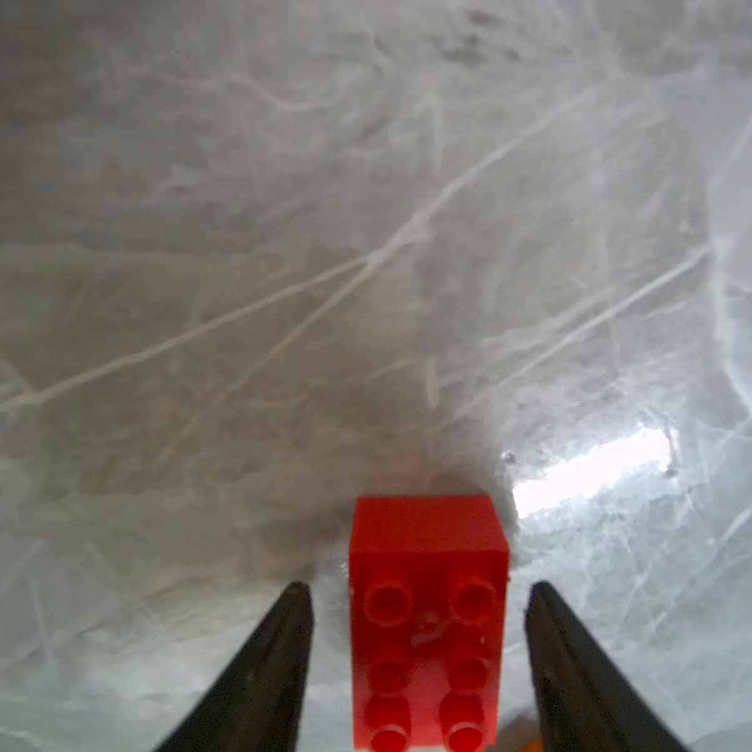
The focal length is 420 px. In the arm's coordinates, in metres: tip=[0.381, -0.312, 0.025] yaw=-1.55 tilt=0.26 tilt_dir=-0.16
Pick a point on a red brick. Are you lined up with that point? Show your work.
Red brick: pixel (428, 624)
Going straight down, the gripper lands at: (417, 611)
Gap right in the picture ~ 0.001 m
Gap up in the picture ~ 0.005 m, ignoring height (the point only appears below the landing spot because of the viewpoint)
Picture right, in the arm's axes = (cos(yaw), sin(yaw)) = (cos(-1.55), sin(-1.55)) = (0.021, -1.000)
Picture up, in the arm's axes = (-sin(yaw), cos(yaw)) = (1.000, 0.021)
Move = gap right * picture right + gap up * picture up = 0.001 * (0.021, -1.000) + 0.005 * (1.000, 0.021) = (0.005, -0.001) m
Target = tip + move = (0.381, -0.312) + (0.005, -0.001) = (0.386, -0.313) m
Length of the move = sqrt(0.005**2 + (-0.001)**2) = 0.005 m
Lined up (within 0.02 m)? 0.005 < 0.02, so yes
